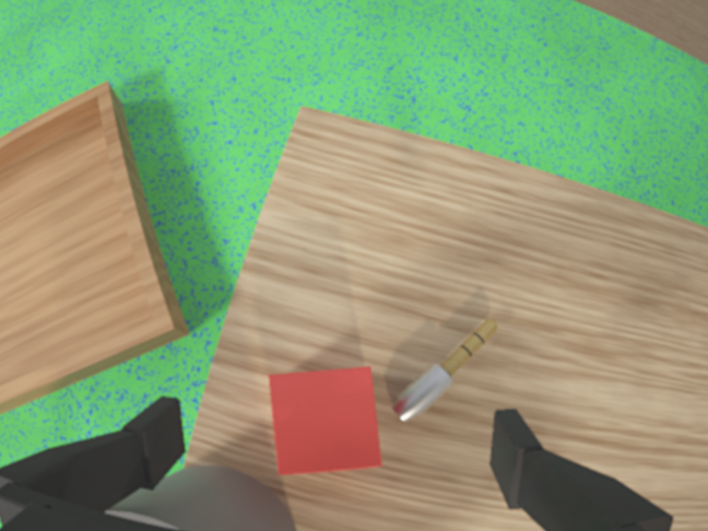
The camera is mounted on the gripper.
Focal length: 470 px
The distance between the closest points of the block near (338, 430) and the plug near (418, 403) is 0.8 cm.
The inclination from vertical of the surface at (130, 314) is 90 deg.
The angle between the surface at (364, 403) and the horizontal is 0 deg.
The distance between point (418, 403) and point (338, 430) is 3.8 cm.
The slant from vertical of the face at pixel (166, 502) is 0 deg.
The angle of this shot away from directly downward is 15 deg.
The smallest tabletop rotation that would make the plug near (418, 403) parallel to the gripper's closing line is 43 deg.
